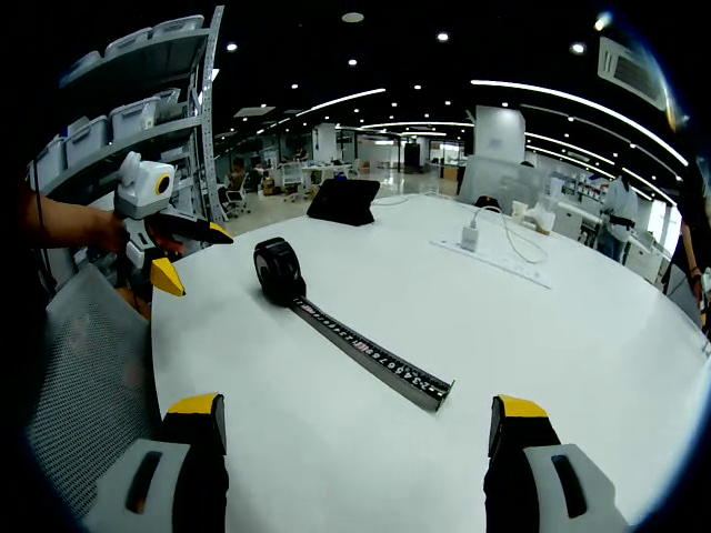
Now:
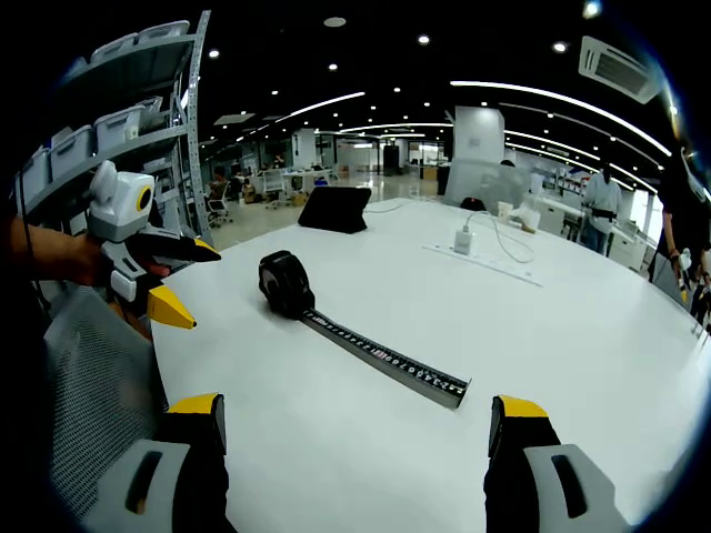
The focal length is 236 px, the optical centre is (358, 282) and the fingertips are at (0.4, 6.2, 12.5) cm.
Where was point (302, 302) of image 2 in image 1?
[293, 290]
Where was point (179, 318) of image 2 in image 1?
[171, 285]
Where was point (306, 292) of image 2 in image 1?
[297, 279]
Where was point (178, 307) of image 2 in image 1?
[172, 277]
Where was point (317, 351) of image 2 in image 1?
[302, 340]
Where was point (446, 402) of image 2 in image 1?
[424, 404]
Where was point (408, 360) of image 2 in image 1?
[389, 355]
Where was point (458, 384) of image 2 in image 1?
[439, 386]
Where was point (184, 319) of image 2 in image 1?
[176, 287]
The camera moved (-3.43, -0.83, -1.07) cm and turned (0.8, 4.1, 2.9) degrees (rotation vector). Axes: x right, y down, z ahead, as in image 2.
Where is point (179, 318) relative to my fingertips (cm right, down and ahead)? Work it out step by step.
Match in image 1: (171, 285)
Lens distortion: too large to triangulate
Estimated depth ≈ 14.8 cm
Right of the camera ≈ -14.4 cm
Down from the camera ≈ 2.8 cm
Offset = (right, down, depth) − fingertips = (-14.4, 2.8, 14.8) − (0.4, 6.2, 12.5) = (-14.8, -3.4, 2.3) cm
Between the fingers? no
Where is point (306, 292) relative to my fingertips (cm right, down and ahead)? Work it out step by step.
Match in image 1: (297, 279)
Lens distortion: small
With the camera's turn undone = (297, 279) rotated by (-0.8, -4.1, -2.9) degrees = (279, 286)
Shift in x = 279 − 306 = -27 px
Pixels from centre = 279 − 358 = -79 px
Depth = (focal length × move right − pixels from centre × move ahead) / shift = (236 × (-3.43) − (-79) × (-1.07)) / (-27) = (-809.48 − 84.53) / (-27) = -894.01 / (-27) = 33.1 cm
Right of the camera ≈ -7.5 cm
Down from the camera ≈ 1.4 cm
Offset = (right, down, depth) − fingertips = (-7.5, 1.4, 33.1) − (0.4, 6.2, 12.5) = (-7.9, -4.8, 20.6) cm
Between the fingers? no
